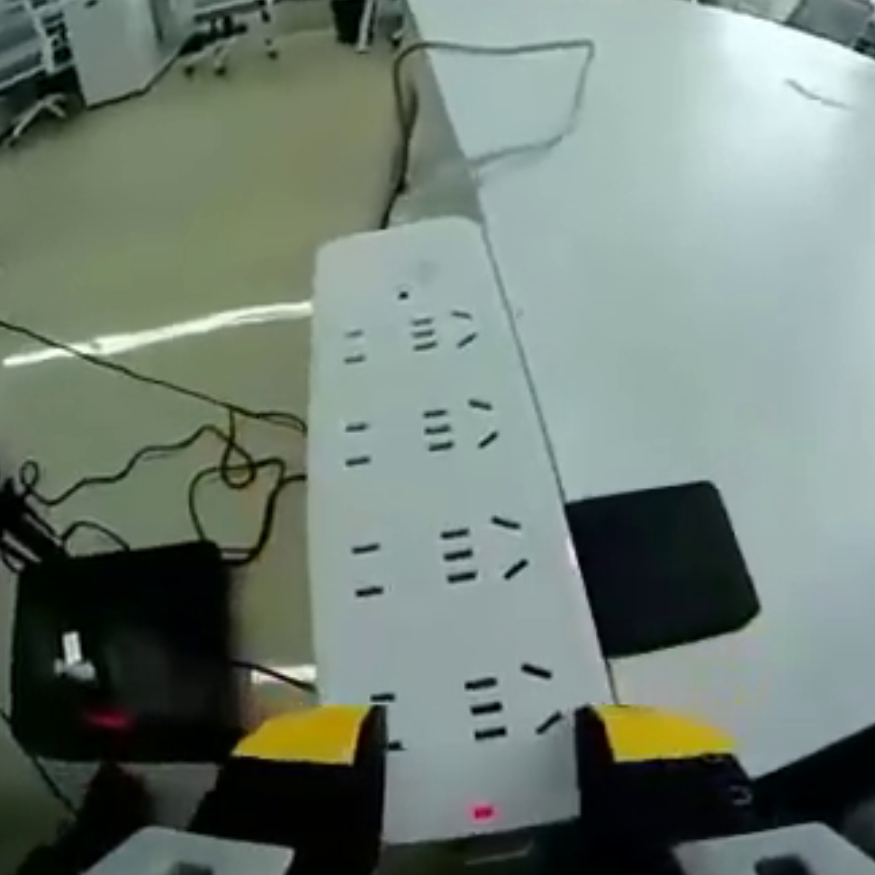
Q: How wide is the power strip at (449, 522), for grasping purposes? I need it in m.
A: Roughly 0.073 metres.
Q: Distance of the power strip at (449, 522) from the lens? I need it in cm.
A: Roughly 15.6 centimetres.
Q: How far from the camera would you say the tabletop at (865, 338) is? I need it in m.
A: Roughly 0.234 metres.
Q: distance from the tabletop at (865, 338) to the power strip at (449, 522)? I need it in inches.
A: Roughly 9.1 inches.
